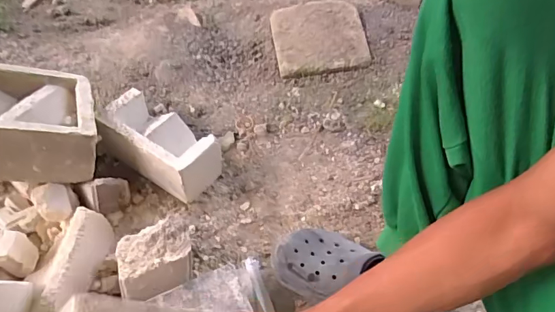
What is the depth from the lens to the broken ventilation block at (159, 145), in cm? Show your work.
Edge pixels: (103, 108), (215, 181)
Actual span across the line of sight ≈ 24.3 cm
Span in pixels = √((215 − 103)² + (181 − 108)²) = 134 px
Focal length ≈ 420 px
Depth = focal length × actual span / span in pixels = 420 × 24.3 / 134 = 76.2 cm
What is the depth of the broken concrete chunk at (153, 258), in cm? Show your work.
Edge pixels: (159, 220), (158, 294)
Actual span across the line of sight ≈ 11.2 cm
Span in pixels = √((159 − 158)² + (294 − 220)²) = 74 px
Depth = focal length × actual span / span in pixels = 420 × 11.2 / 74 = 63.6 cm
